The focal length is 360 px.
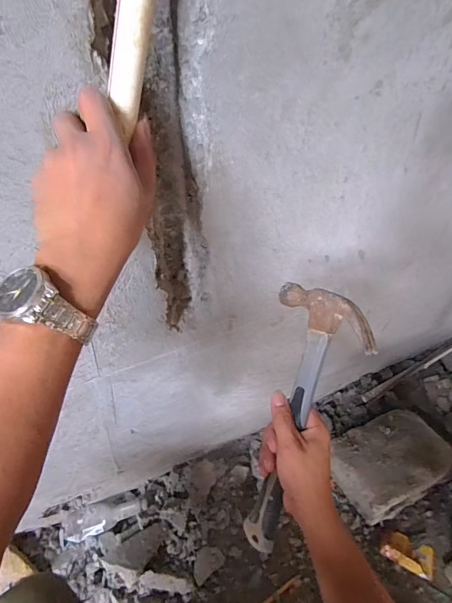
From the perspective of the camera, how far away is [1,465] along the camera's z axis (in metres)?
0.216

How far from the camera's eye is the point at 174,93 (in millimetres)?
353

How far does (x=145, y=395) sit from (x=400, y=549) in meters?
0.711

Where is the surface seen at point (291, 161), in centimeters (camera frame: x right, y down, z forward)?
(7.6, -16.3, 42.3)

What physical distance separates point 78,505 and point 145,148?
0.866 meters

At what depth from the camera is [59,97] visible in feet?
0.925

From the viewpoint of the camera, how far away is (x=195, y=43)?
30.4 cm

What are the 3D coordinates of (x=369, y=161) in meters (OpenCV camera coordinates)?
(0.188, -0.183, 0.474)

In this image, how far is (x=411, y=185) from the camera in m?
0.546

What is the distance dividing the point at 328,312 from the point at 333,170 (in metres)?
0.187

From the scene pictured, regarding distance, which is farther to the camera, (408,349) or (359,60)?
(408,349)

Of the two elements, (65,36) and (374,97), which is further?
(374,97)

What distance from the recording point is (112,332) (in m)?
0.493

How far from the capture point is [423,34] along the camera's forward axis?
1.228 ft

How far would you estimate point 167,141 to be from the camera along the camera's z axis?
0.389 metres

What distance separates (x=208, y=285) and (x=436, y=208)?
425mm

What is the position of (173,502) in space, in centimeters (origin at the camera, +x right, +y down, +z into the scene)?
(-12.9, 49.3, 88.2)

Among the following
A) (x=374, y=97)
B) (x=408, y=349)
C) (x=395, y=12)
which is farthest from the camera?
(x=408, y=349)

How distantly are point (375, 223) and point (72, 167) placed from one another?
47.5 centimetres

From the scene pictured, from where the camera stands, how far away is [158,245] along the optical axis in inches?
17.82

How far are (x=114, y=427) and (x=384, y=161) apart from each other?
2.043 feet

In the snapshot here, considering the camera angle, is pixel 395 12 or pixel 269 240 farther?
pixel 269 240

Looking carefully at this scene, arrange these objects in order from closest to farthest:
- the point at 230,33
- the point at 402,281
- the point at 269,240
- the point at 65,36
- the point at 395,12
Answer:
the point at 65,36 < the point at 230,33 < the point at 395,12 < the point at 269,240 < the point at 402,281
